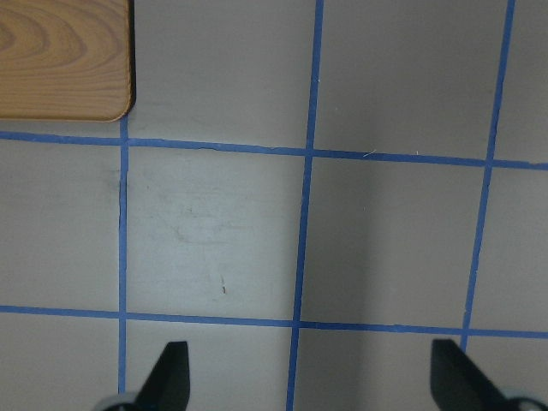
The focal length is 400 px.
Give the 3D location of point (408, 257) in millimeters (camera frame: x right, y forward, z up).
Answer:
(180, 545, -72)

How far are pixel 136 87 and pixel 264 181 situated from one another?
202 mm

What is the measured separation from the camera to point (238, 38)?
50.0 cm

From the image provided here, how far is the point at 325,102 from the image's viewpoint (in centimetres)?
51.3

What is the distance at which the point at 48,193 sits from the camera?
523 millimetres

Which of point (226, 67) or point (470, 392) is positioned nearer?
point (470, 392)

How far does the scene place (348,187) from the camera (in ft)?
1.74

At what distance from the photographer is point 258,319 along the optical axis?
554mm

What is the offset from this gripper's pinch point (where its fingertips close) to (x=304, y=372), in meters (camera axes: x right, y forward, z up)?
(0.026, 0.406, -0.182)

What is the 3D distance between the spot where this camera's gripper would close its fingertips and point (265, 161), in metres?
0.38

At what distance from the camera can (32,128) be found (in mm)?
511

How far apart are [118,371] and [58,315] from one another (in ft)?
0.38

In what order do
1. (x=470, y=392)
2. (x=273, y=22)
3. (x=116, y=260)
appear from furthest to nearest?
(x=116, y=260) > (x=273, y=22) > (x=470, y=392)

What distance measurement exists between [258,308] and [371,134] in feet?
0.93

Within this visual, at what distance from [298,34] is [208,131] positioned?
0.17 meters

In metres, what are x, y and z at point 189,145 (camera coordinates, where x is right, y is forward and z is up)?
(-0.115, 0.518, 0.077)

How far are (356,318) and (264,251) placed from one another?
0.16 meters

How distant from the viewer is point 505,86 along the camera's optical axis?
1.687 ft

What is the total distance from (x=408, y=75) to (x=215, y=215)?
1.018 feet

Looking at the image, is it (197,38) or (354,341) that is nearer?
(197,38)

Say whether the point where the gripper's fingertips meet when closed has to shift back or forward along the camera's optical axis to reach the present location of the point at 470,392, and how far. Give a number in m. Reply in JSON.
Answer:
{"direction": "back", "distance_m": 0.045}

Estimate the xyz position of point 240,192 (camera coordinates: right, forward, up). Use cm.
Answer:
(-5.0, 52.8, 1.7)

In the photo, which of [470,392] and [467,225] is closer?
[470,392]

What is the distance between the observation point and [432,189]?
1.745 ft

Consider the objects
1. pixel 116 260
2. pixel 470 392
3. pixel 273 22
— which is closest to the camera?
pixel 470 392

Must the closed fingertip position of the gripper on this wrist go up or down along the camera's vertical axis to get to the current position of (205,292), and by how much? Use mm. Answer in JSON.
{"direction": "down", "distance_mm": 63}

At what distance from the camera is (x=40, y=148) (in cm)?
51.5
